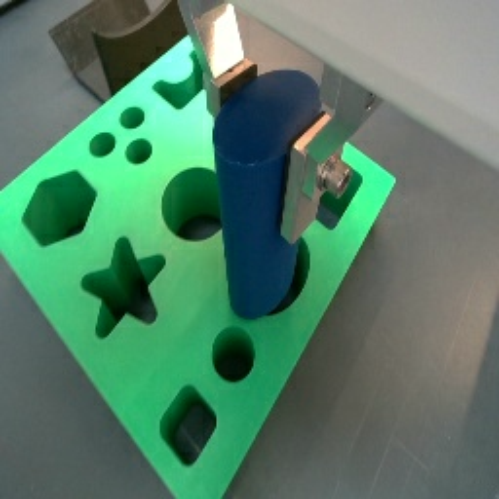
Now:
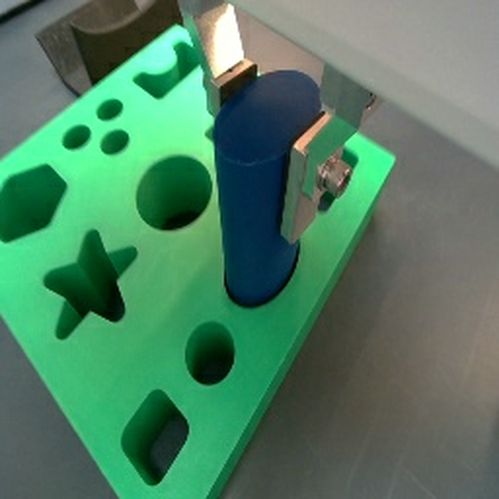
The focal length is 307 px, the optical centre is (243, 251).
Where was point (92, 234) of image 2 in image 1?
[122, 242]
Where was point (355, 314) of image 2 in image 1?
[355, 317]
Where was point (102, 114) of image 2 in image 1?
[125, 121]
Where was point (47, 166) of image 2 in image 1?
[76, 173]
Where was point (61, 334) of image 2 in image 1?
[100, 333]
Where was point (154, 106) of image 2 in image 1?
[174, 116]
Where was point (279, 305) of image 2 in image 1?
[292, 312]
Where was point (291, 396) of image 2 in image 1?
[298, 389]
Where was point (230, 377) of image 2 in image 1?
[251, 375]
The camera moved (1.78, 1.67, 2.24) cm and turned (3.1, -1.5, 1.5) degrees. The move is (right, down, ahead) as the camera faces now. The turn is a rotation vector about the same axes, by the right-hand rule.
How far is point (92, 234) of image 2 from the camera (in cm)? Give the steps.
Match in image 1: (122, 242)
Lens distortion: small
Without the rotation = (122, 242) rotated by (-3.1, 1.5, -1.5) degrees = (131, 262)
Disparity in x = 131 - 92 = 39 px
Pixels from centre = 131 - 243 = -112 px
Depth = (focal length * move right - pixels from centre * move ahead) / disparity = (307 * 1.78 - (-112) * 2.24) / 39 = (546.46 - (-250.88)) / 39 = 797.34 / 39 = 20.4 cm
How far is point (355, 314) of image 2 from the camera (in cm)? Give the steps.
Match in image 1: (355, 317)
Lens distortion: small, but non-square pixels can throw off triangulation
Depth by eye: about 22.3 cm
